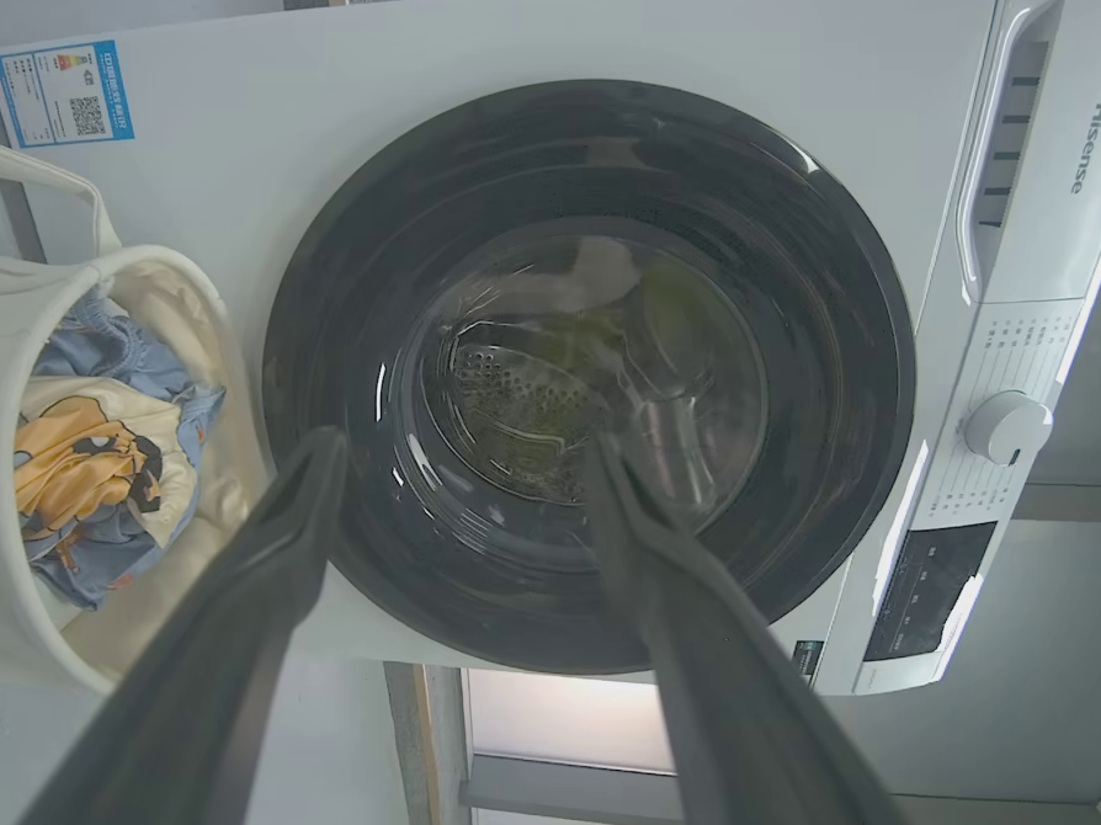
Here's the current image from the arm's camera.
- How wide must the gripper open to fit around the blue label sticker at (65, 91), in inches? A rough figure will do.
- Looks like 3 inches.
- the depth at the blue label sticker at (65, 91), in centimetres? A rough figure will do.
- The blue label sticker at (65, 91) sits about 45 centimetres away.
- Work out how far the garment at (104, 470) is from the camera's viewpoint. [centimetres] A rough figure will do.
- It's roughly 38 centimetres from the lens.
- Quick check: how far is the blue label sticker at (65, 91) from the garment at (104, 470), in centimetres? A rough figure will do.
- Roughly 29 centimetres in a straight line.
